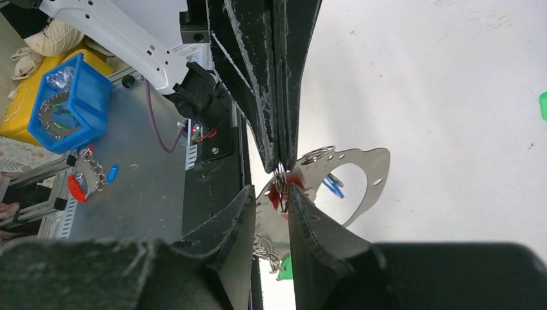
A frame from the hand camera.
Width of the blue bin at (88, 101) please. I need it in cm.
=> Somewhere near 24.2 cm.
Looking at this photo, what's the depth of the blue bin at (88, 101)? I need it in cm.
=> Somewhere near 73.5 cm.
